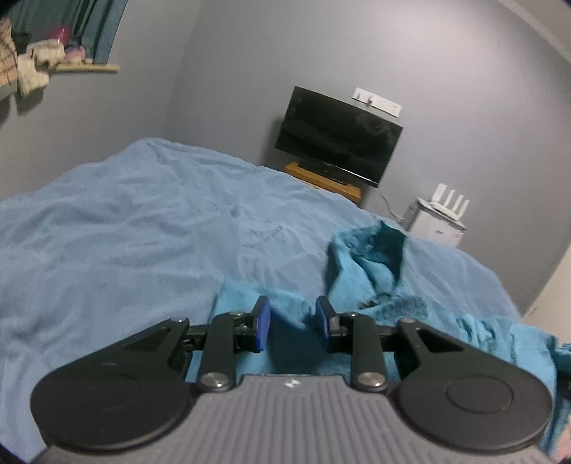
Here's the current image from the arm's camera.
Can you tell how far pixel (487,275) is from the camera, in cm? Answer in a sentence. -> From the lens, pixel (487,275) is about 77.0 cm away.
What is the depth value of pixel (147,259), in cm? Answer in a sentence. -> The distance from the camera to pixel (147,259) is 44.9 cm.
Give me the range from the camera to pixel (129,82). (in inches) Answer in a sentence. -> The range from the camera to pixel (129,82) is 55.9 in.
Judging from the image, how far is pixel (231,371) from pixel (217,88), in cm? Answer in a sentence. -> The distance from pixel (231,371) to pixel (217,88) is 250.1 cm.
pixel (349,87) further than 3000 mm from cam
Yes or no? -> No
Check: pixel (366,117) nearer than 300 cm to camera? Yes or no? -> Yes
